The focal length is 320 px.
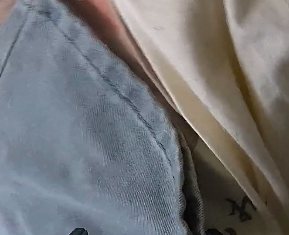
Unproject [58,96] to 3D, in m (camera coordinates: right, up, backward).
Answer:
(-0.054, 0.014, -0.200)

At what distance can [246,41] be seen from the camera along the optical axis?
0.116 meters

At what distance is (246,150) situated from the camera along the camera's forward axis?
13.5cm

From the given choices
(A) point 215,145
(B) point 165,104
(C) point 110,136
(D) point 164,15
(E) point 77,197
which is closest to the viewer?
(D) point 164,15

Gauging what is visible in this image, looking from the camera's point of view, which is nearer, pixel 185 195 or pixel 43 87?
pixel 185 195

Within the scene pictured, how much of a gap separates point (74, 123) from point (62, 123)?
0.038 ft

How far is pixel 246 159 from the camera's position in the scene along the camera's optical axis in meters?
0.144

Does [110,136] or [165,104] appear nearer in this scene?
[165,104]

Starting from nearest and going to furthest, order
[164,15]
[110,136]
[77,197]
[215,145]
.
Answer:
[164,15], [215,145], [110,136], [77,197]

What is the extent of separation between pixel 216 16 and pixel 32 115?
152 millimetres

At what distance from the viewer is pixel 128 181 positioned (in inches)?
7.71

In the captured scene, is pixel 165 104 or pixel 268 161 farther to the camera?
pixel 165 104

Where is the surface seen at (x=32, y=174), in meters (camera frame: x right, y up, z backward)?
(-0.092, -0.045, -0.252)

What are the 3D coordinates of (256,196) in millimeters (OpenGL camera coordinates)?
(53, -36, -144)

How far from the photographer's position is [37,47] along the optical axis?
0.192 metres

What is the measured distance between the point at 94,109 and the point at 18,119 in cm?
7.8

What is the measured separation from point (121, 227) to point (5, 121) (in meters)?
0.123

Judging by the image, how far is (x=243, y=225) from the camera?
166mm

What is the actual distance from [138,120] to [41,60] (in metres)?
0.075

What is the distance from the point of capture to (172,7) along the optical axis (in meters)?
0.119

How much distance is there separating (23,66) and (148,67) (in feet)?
0.316

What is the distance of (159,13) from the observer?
0.123 m

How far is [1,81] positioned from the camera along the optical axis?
222 millimetres
